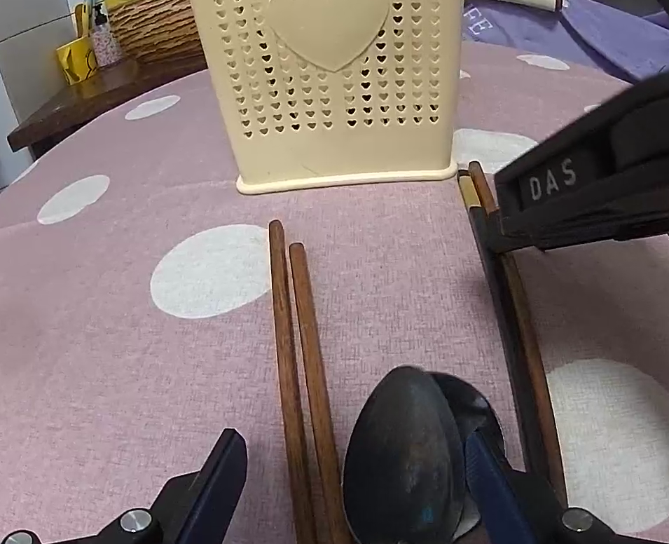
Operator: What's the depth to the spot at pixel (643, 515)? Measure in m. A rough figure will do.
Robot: roughly 0.09m
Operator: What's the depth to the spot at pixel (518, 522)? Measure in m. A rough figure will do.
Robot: roughly 0.07m
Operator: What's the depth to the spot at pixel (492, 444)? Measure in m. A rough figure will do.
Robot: roughly 0.09m
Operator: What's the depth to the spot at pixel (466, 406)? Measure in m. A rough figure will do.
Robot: roughly 0.12m
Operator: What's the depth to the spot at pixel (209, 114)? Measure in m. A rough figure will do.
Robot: roughly 0.39m
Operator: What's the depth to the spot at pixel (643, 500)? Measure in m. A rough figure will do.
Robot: roughly 0.10m
